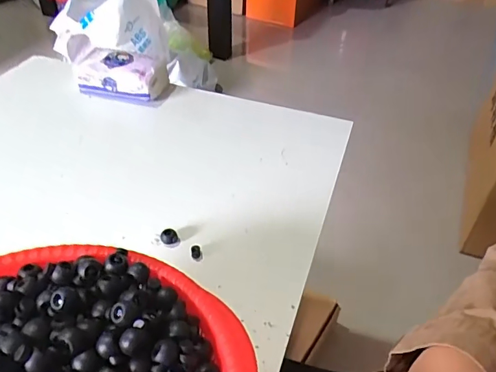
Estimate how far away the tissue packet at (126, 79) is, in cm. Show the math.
Opposite edges: (72, 66), (169, 84)
Physical size ≈ 13.9 cm
Apparent size = √((169 − 72)² + (84 − 66)²) = 99 px
Focal length ≈ 450 px
Distance from the camera = focal length × physical size ÷ apparent size = 450 × 13.9 ÷ 99 = 63.2 cm
